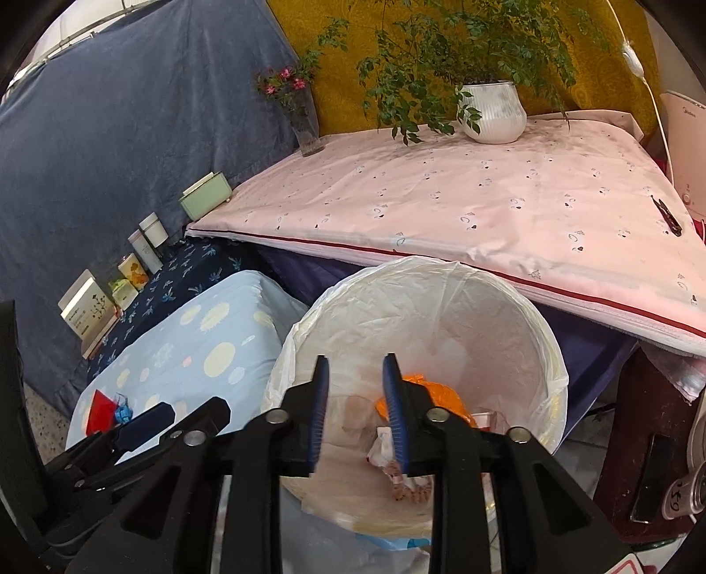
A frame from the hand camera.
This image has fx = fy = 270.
Is pixel (x=223, y=374) nearer to the camera than pixel (x=289, y=321), or the other way round?
=> pixel (x=223, y=374)
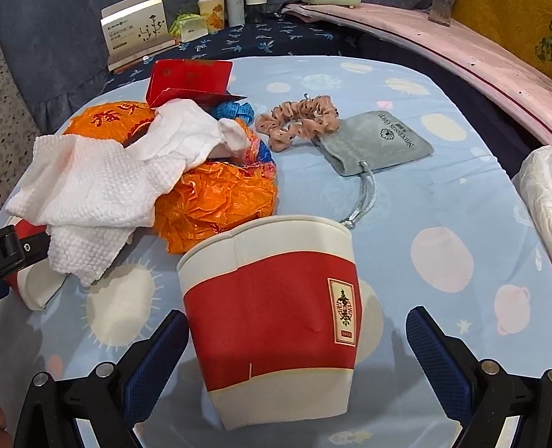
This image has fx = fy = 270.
Is the red packet seen at (x=189, y=77) nearer to the camera than the white paper towel seen at (x=94, y=181), or the other way round?
=> the white paper towel
